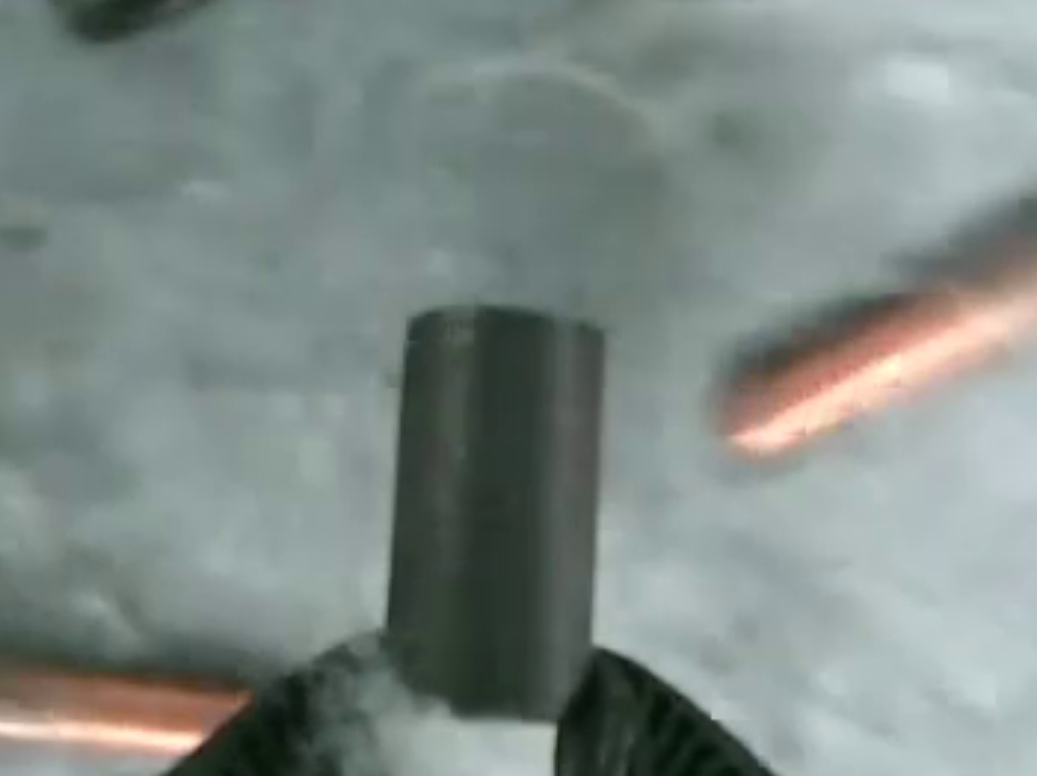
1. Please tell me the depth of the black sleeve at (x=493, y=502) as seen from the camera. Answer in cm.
The black sleeve at (x=493, y=502) sits about 11.2 cm away.
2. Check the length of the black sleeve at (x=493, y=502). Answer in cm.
Roughly 3.4 cm.
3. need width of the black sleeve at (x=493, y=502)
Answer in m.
0.017 m
